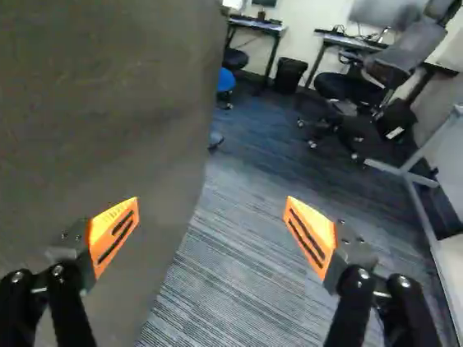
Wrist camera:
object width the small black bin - 0.31 m
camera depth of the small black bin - 2.51 m
